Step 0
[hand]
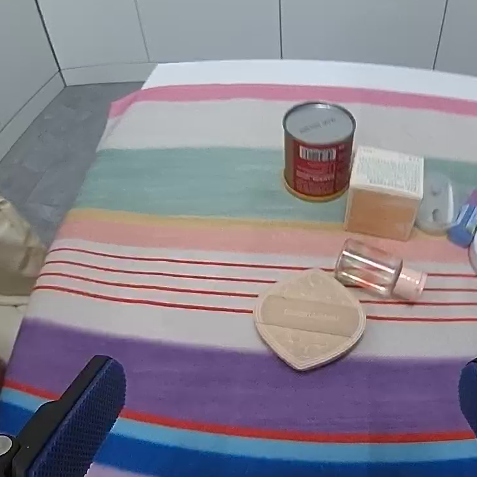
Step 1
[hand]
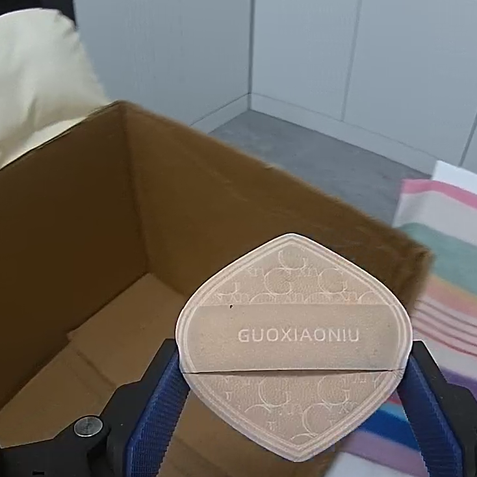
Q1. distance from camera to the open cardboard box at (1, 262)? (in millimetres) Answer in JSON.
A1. {"result_mm": 256}

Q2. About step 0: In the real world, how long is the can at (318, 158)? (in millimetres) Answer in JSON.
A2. {"result_mm": 81}

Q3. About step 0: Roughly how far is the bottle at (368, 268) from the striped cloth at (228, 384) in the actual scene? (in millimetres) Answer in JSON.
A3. {"result_mm": 119}

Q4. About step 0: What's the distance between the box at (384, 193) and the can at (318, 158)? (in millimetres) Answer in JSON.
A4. {"result_mm": 58}

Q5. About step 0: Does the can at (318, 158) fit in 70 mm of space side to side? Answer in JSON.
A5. {"result": true}

